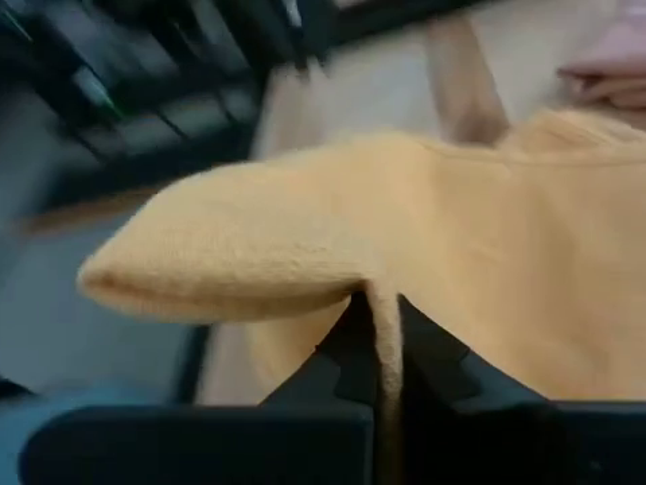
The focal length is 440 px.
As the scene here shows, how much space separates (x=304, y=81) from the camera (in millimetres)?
440

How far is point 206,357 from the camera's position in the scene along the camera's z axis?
264 millimetres

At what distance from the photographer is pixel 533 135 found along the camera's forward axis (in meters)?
0.25

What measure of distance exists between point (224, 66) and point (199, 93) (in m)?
0.04

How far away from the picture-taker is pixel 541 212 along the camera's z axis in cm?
21.4

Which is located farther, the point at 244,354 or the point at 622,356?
the point at 244,354

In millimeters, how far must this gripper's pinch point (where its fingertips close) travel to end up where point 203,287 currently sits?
46

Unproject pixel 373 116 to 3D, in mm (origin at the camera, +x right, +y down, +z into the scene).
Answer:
(42, -104, 359)

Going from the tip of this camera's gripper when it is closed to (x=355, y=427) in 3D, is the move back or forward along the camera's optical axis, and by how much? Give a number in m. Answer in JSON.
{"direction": "back", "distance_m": 0.075}

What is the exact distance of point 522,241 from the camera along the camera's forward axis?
0.21 meters

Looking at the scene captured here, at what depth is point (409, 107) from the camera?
1.142 feet

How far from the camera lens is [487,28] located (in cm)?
37.7

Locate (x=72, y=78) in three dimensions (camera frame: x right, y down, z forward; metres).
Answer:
(-0.284, -0.186, 0.510)

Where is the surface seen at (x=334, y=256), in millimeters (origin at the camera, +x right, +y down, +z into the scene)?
(3, 3, 93)

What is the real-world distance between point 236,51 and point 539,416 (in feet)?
1.62

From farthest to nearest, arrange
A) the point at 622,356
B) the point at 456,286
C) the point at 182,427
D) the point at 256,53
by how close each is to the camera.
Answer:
the point at 256,53 > the point at 456,286 > the point at 622,356 > the point at 182,427

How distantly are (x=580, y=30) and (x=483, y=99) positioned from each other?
9.9 centimetres

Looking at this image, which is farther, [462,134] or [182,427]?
[462,134]

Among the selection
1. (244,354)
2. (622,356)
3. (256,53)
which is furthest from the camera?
(256,53)

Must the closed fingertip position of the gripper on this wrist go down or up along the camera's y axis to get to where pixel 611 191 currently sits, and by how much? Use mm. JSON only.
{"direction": "up", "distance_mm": 43}

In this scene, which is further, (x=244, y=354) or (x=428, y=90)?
(x=428, y=90)

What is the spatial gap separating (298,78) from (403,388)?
422 millimetres

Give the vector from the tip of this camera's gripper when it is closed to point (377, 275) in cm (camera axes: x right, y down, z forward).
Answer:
(-0.6, -1.2, -1.8)

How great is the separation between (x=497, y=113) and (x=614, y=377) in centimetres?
20.2

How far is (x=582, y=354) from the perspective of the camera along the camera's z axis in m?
0.17

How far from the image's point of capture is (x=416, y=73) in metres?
0.38

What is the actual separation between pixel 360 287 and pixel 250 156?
31.7 centimetres
